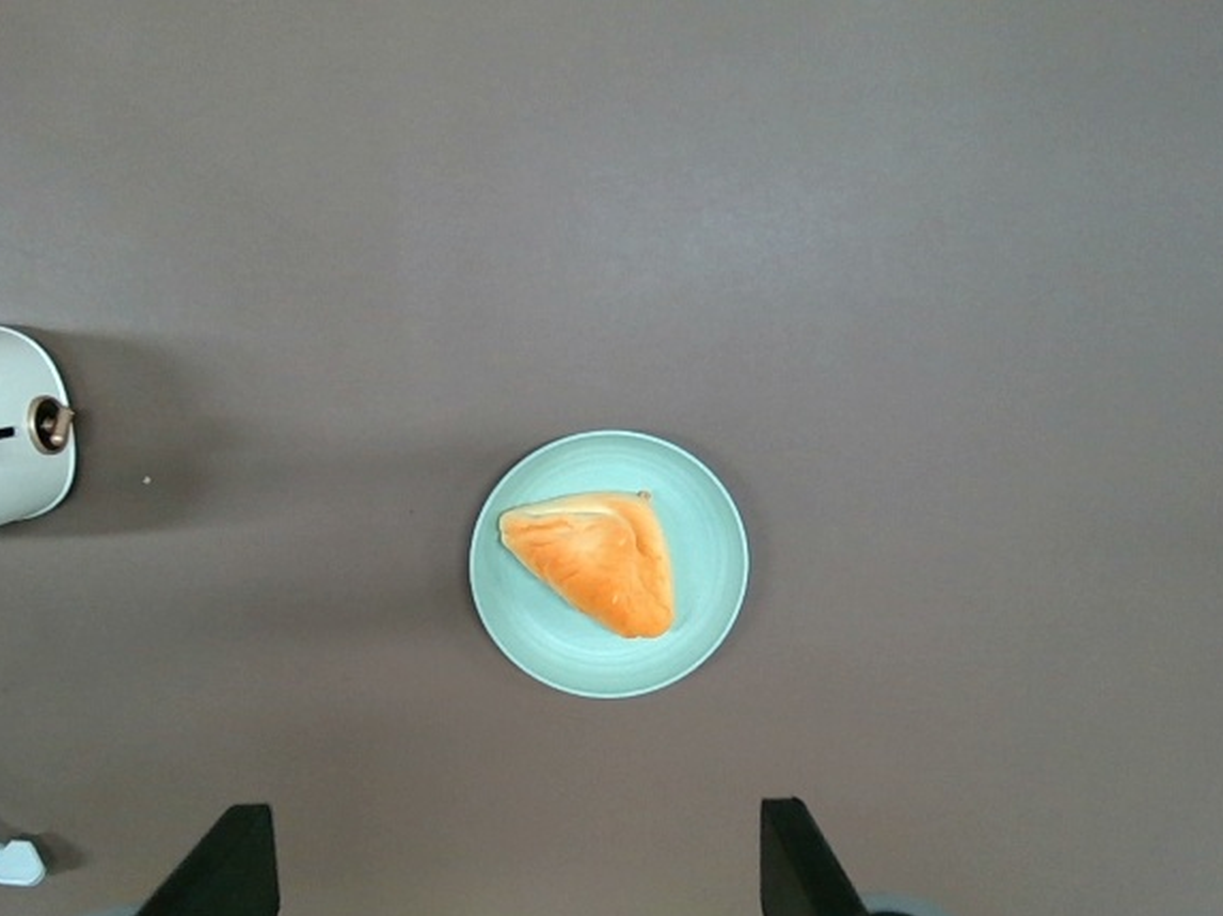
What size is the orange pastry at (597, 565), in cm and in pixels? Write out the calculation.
Physical span ≈ 10.4 cm
Edges: (526, 565), (671, 565)
Span in pixels = 671 - 526 = 145 px
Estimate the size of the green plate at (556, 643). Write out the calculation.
Physical span ≈ 20.1 cm
Edges: (470, 564), (748, 564)
Span in pixels = 748 - 470 = 278 px
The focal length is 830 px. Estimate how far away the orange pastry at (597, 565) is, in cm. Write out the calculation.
Distance = focal length × physical span / span in pixels = 830 × 10.4 / 145 = 59.5 cm
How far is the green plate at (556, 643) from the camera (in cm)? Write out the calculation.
Distance = focal length × physical span / span in pixels = 830 × 20.1 / 278 = 60.0 cm
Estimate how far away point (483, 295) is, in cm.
57.4
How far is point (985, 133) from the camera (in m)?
0.55
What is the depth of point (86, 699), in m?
0.64
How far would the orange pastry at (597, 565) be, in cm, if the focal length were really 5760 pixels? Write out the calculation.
Distance = focal length × physical span / span in pixels = 5760 × 10.4 / 145 = 413.1 cm
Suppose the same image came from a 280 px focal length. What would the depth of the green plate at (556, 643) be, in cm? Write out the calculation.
Distance = focal length × physical span / span in pixels = 280 × 20.1 / 278 = 20.2 cm
